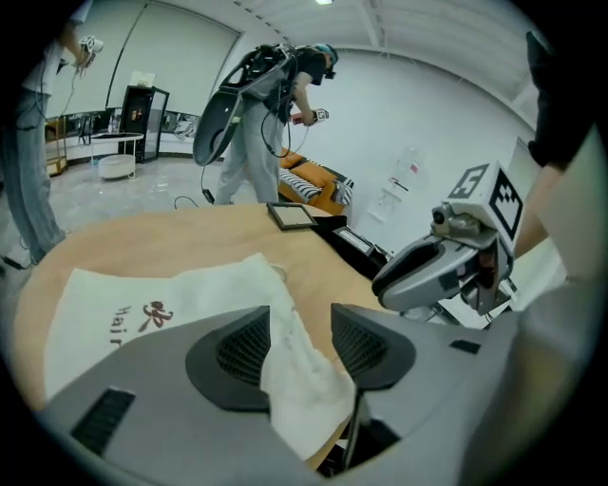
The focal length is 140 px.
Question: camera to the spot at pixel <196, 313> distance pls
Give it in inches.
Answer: About 4.8 in from the camera.

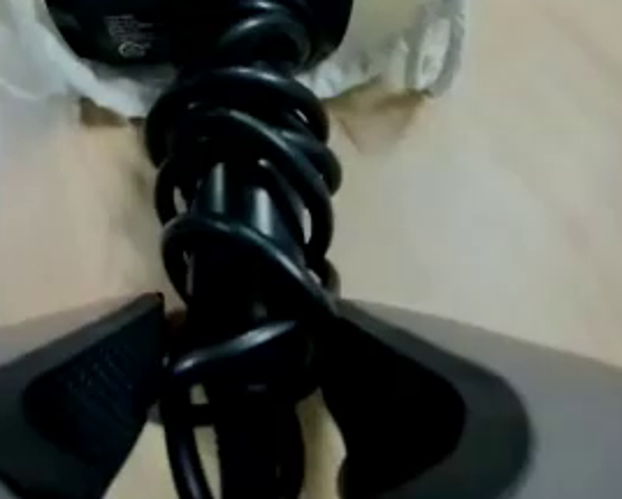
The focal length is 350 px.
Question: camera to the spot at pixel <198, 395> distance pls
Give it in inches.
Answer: About 3.9 in from the camera.

